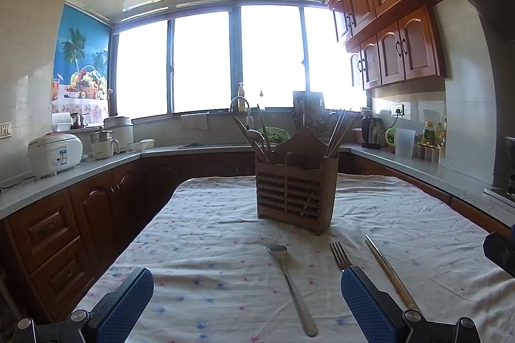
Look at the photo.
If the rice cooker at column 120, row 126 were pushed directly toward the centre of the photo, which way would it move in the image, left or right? Right.
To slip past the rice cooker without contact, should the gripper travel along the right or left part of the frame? Right.
